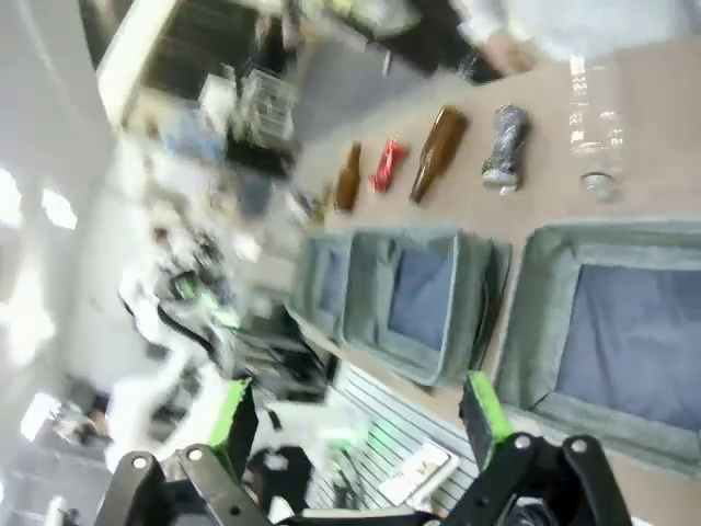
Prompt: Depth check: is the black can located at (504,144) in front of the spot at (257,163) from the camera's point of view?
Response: yes

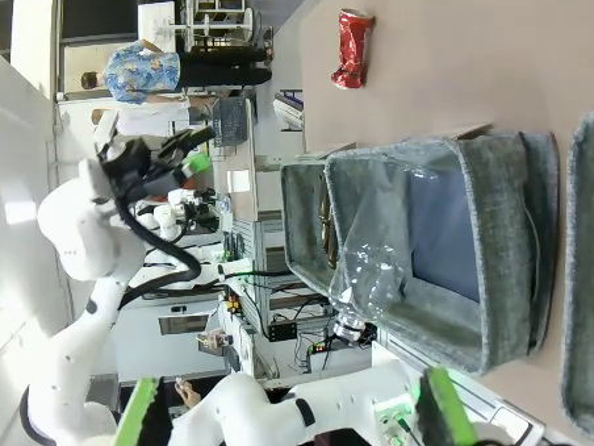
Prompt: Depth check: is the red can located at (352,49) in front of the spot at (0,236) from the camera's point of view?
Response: yes

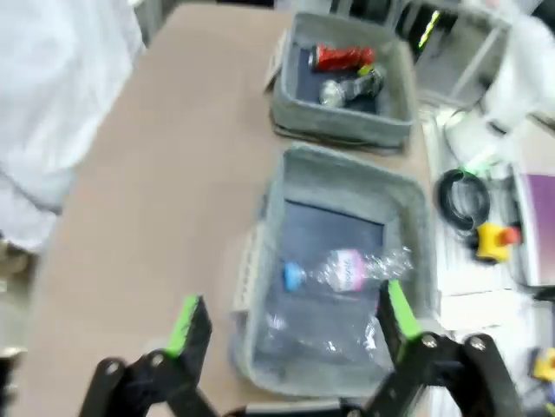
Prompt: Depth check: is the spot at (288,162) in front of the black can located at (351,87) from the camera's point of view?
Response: yes

